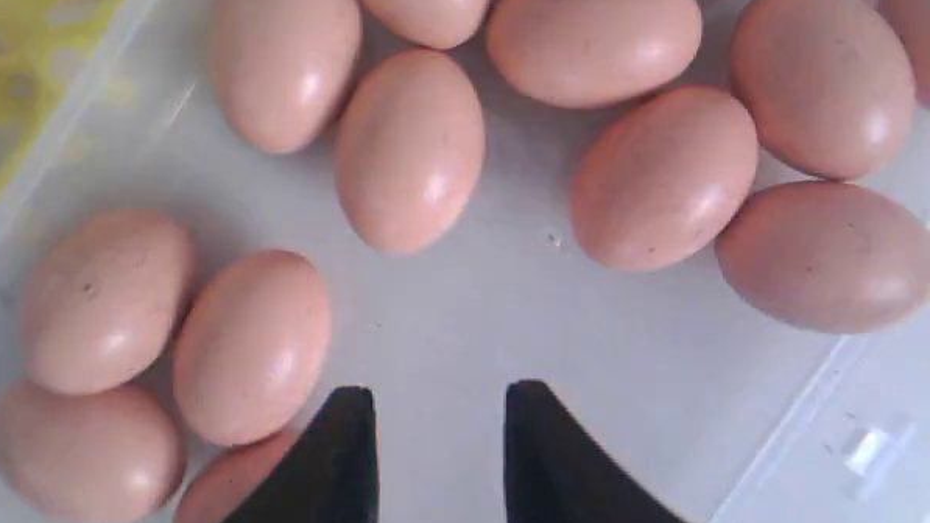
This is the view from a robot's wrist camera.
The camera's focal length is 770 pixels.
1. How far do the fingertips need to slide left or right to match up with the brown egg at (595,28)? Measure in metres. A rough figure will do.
0.04 metres to the right
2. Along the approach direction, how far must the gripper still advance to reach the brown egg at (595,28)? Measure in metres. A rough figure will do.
approximately 0.11 metres
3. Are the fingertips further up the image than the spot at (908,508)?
yes
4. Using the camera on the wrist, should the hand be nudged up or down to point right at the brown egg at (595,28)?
up
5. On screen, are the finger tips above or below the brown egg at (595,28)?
below
